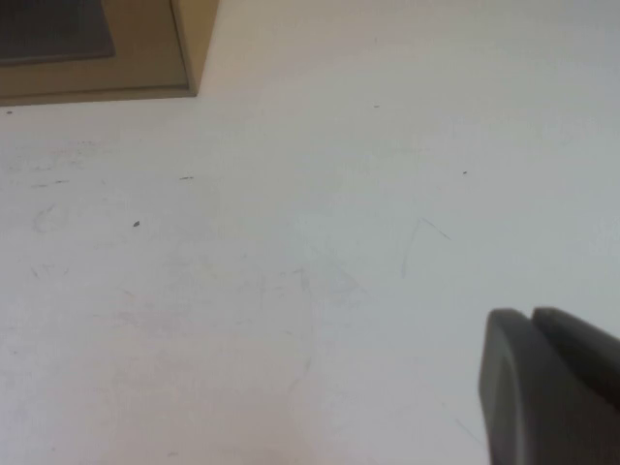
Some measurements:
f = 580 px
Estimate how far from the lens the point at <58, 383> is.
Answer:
25.8 cm
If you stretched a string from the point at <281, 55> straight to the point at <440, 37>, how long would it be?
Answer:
12.7 cm
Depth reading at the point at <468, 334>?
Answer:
26.0 cm
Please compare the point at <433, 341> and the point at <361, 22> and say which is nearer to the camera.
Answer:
the point at <433, 341>
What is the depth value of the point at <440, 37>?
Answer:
46.9 cm
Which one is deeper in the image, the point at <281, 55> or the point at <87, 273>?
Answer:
the point at <281, 55>
